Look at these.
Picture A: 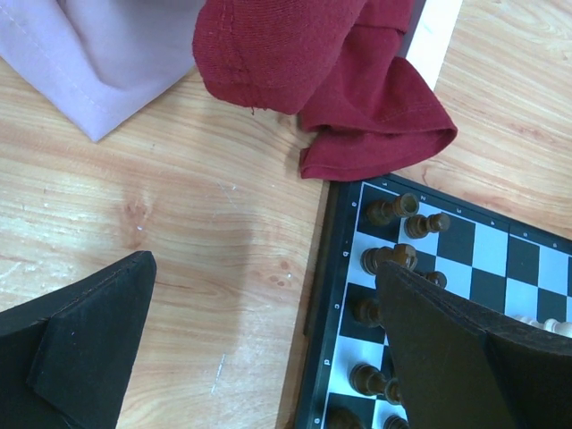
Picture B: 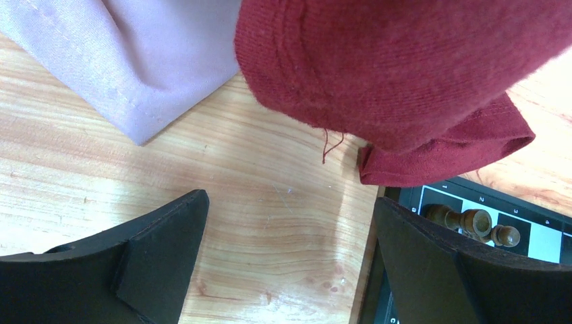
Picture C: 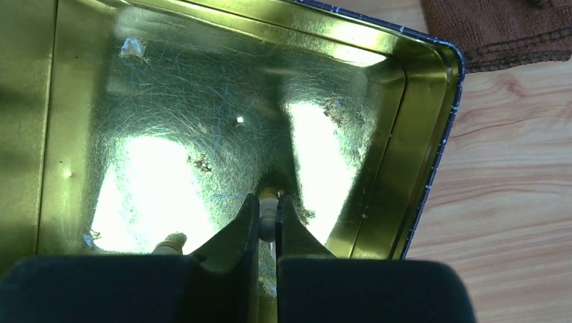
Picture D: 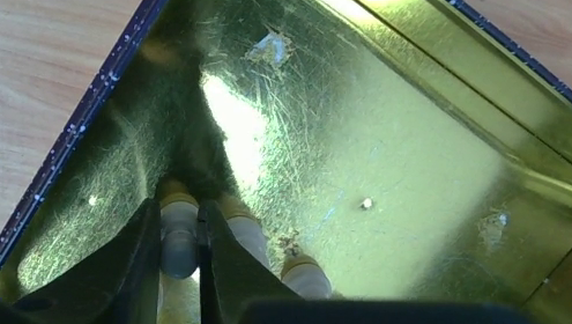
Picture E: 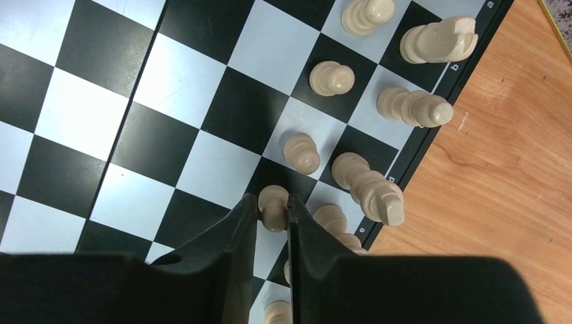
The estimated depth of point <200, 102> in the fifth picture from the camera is six inches.
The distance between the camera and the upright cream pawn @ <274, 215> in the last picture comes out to six inches.
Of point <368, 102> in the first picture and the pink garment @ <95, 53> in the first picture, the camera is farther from point <368, 102> in the first picture.
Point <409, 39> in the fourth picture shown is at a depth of six inches.
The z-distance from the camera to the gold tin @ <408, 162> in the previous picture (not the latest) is seven inches.
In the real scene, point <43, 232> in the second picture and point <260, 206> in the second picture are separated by four inches, point to point.
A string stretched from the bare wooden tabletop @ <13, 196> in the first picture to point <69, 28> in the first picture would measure three inches.
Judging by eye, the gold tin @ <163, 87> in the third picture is six inches from the camera.
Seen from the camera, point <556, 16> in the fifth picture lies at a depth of six inches.
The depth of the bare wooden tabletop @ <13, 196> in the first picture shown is seven inches.
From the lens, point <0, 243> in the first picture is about seven inches away.
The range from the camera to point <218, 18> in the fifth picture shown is five inches.
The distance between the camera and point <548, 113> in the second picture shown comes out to nine inches.
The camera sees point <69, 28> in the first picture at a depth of seven inches.
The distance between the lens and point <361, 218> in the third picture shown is seven inches.
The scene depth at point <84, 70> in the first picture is seven inches.
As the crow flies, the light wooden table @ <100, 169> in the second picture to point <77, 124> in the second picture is one inch.
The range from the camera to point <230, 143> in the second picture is six inches.
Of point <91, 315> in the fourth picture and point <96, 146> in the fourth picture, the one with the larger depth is point <96, 146> in the fourth picture.
